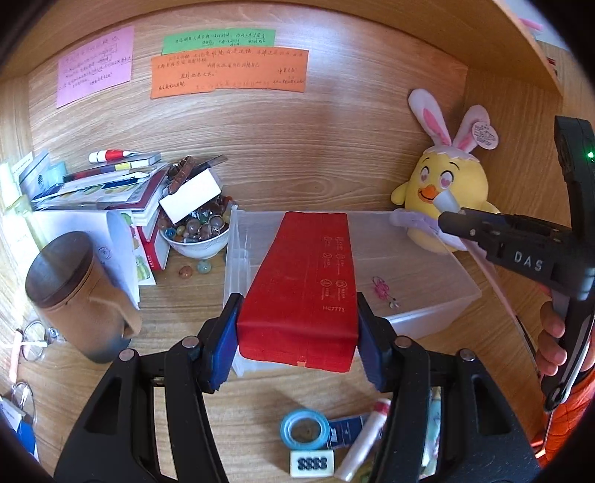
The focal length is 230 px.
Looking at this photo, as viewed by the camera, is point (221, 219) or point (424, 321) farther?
point (221, 219)

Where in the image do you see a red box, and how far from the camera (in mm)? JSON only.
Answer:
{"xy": [309, 282], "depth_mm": 113}

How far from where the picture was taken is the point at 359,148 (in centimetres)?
33.7

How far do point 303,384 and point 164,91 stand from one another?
371 millimetres

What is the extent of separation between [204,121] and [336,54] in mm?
204

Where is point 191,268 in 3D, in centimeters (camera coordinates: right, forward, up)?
(-13.8, 27.2, -3.6)

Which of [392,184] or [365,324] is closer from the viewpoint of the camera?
[365,324]

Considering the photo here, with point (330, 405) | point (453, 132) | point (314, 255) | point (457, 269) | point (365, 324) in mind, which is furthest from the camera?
point (453, 132)

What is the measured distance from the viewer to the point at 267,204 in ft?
1.169

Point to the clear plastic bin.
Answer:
[439, 297]

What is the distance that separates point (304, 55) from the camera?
0.750 ft

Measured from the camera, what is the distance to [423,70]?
0.258 meters

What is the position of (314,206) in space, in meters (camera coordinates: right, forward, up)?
(0.029, 0.381, 0.057)

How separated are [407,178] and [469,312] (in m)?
0.269

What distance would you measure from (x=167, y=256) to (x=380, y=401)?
11.88 inches

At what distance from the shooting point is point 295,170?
1.101ft

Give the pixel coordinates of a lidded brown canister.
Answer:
(74, 290)

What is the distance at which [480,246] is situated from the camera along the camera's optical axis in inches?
4.92

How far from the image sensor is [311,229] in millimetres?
167

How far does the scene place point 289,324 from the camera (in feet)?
0.294
